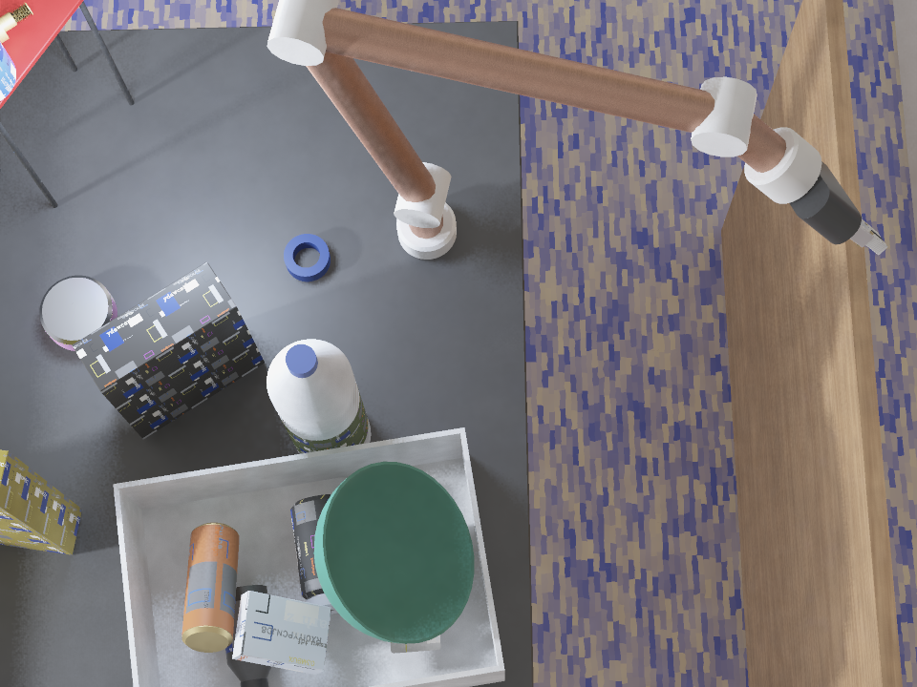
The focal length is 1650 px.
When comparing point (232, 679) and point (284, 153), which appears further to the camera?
point (284, 153)

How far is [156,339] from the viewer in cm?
170.9

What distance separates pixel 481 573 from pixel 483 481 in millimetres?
106

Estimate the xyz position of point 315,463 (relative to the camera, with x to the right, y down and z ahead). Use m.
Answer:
(-0.155, 0.130, 1.791)

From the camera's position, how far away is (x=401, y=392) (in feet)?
6.251

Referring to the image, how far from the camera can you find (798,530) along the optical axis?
6.942 ft

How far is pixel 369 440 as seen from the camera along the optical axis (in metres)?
1.879

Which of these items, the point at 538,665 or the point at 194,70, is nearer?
the point at 194,70

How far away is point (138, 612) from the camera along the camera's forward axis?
1760 mm

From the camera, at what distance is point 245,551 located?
1.854 meters

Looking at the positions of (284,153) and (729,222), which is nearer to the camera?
(284,153)

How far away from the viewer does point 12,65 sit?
1.713 metres

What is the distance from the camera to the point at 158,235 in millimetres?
1970

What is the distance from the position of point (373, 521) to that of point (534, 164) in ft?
3.944

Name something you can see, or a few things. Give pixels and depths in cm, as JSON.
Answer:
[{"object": "box", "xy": [282, 633], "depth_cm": 172.7}]

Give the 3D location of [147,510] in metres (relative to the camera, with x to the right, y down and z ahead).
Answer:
(-0.353, 0.190, 1.870)

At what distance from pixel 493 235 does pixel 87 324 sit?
19.09 inches

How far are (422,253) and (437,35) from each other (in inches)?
18.08
